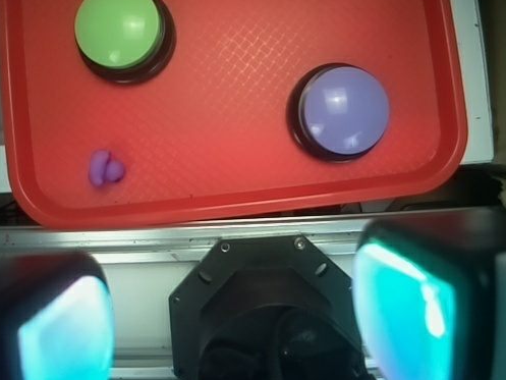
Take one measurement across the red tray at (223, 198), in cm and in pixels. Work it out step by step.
Actual span ≈ 40.2 cm
Opposite edges: (1, 71), (454, 39)
Span in pixels = sqrt((454 - 1)^2 + (71 - 39)^2) = 454 px
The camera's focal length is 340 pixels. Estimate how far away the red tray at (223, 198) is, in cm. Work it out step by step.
Depth = focal length * actual span / span in pixels = 340 * 40.2 / 454 = 30.1 cm
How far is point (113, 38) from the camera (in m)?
0.265
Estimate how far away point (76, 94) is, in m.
0.293
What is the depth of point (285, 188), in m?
0.290
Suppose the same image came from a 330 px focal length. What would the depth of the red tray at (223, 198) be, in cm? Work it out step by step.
Depth = focal length * actual span / span in pixels = 330 * 40.2 / 454 = 29.2 cm
